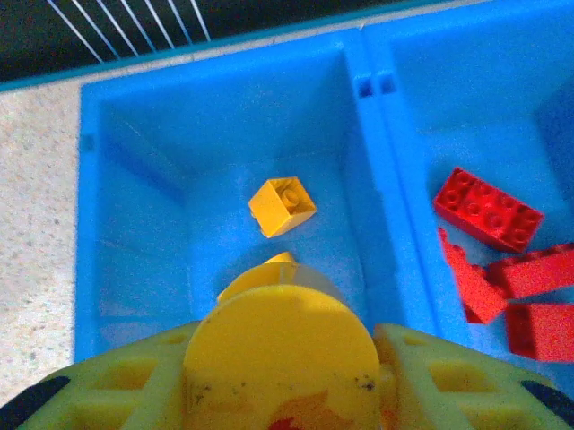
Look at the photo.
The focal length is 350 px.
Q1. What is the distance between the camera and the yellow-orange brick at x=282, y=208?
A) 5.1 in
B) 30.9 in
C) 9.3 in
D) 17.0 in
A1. C

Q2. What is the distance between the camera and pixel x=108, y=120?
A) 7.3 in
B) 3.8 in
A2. A

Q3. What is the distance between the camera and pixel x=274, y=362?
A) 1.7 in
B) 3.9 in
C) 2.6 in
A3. C

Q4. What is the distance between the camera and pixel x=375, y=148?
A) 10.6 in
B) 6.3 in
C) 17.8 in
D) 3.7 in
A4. B

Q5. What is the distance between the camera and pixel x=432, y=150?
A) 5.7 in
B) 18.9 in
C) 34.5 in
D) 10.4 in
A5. D

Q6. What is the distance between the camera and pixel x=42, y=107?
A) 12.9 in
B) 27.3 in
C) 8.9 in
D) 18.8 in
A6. A

